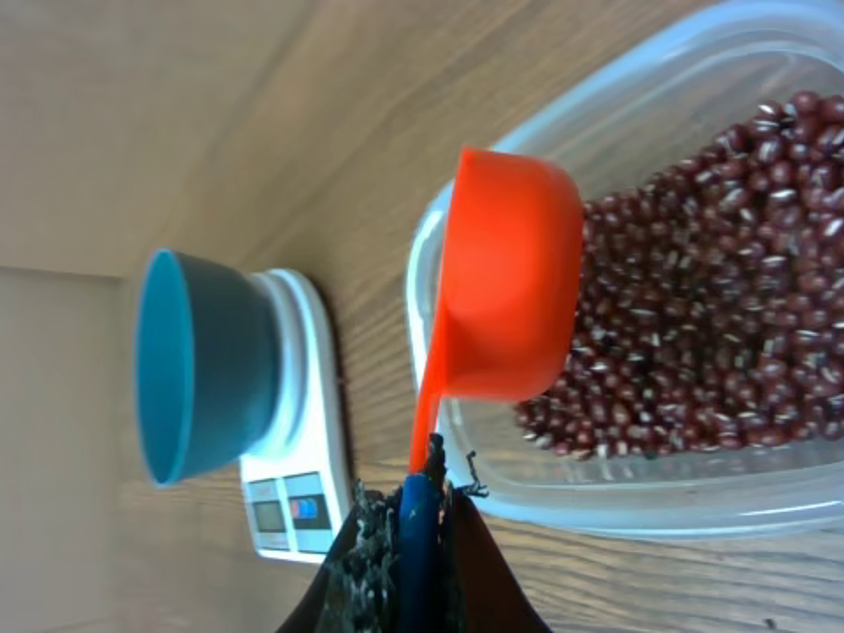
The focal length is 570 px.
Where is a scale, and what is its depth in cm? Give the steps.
Location: (294, 463)
Endpoints: (269, 271), (306, 561)
Span in pixels = √((306 - 269)² + (561 - 271)²) = 292 px
Real span ≈ 21.1 cm
Depth = focal length × real span / span in pixels = 570 × 21.1 / 292 = 41.2 cm
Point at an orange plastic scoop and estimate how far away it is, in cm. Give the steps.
Location: (514, 222)
Endpoints: (436, 309), (570, 331)
Span in pixels = √((570 - 436)² + (331 - 309)²) = 136 px
Real span ≈ 3.0 cm
Depth = focal length × real span / span in pixels = 570 × 3.0 / 136 = 12.6 cm
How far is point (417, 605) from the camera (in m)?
0.068
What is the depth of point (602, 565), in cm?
23.2
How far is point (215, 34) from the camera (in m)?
0.499
